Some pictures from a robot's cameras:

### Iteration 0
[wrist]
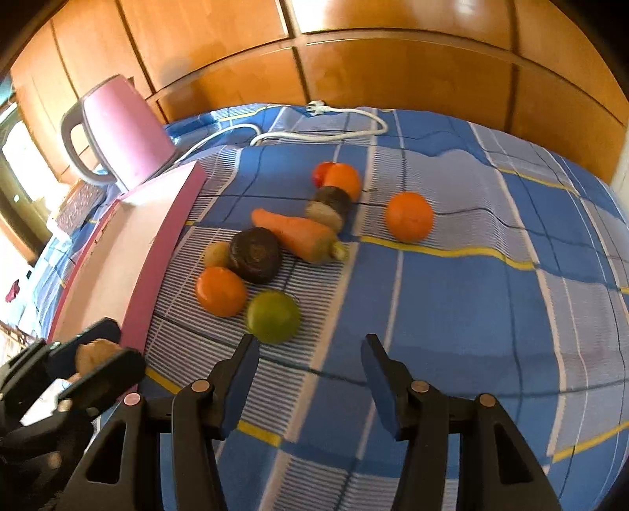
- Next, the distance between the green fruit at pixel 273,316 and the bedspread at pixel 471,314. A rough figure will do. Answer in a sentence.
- Going straight from the green fruit at pixel 273,316 to the bedspread at pixel 471,314 covers 127 mm.
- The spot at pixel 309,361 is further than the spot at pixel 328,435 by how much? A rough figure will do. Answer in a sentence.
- The extra depth of the spot at pixel 309,361 over the spot at pixel 328,435 is 29 mm.
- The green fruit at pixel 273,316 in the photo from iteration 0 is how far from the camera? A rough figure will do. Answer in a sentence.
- From the lens, the green fruit at pixel 273,316 in the photo from iteration 0 is about 133 mm away.
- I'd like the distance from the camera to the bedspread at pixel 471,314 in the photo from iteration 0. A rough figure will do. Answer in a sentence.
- Measured from the camera, the bedspread at pixel 471,314 in the photo from iteration 0 is 131 mm away.

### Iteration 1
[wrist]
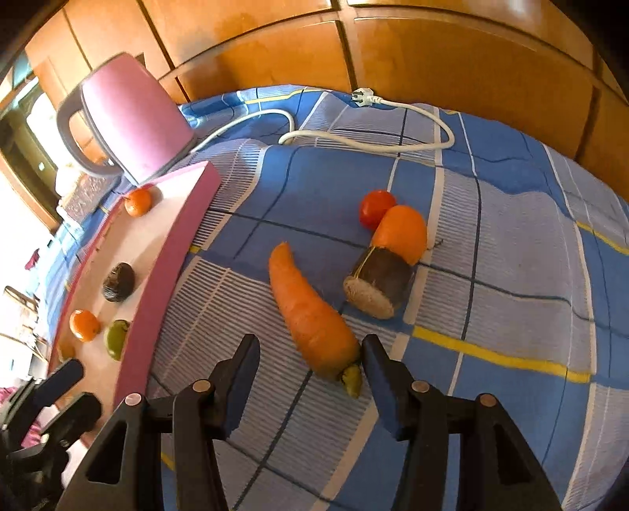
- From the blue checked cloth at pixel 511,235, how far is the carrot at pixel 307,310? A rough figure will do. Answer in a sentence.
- The blue checked cloth at pixel 511,235 and the carrot at pixel 307,310 sit about 163 mm from each other.
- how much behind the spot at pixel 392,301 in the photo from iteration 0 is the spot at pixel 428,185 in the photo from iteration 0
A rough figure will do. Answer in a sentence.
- The front-to-back separation from the spot at pixel 392,301 in the photo from iteration 0 back to the spot at pixel 428,185 in the photo from iteration 0 is 58 mm.
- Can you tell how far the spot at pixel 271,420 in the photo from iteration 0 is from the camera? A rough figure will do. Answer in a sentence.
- The distance from the camera to the spot at pixel 271,420 in the photo from iteration 0 is 118 mm.
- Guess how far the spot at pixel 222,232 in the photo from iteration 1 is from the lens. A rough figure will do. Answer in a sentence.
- Looking through the camera, the spot at pixel 222,232 in the photo from iteration 1 is about 202 mm away.
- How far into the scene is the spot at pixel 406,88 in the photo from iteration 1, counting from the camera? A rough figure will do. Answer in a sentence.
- Measured from the camera, the spot at pixel 406,88 in the photo from iteration 1 is 248 mm away.
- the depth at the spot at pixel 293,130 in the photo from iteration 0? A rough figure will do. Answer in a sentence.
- The spot at pixel 293,130 in the photo from iteration 0 sits 329 mm from the camera.
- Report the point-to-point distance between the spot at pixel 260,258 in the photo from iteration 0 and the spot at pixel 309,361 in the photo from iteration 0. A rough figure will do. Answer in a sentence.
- The estimated distance from the spot at pixel 309,361 in the photo from iteration 0 to the spot at pixel 260,258 in the photo from iteration 0 is 77 mm.
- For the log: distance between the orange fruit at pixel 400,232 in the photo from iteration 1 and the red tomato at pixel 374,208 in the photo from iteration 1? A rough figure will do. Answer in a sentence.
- A string stretched from the orange fruit at pixel 400,232 in the photo from iteration 1 to the red tomato at pixel 374,208 in the photo from iteration 1 would measure 38 mm.
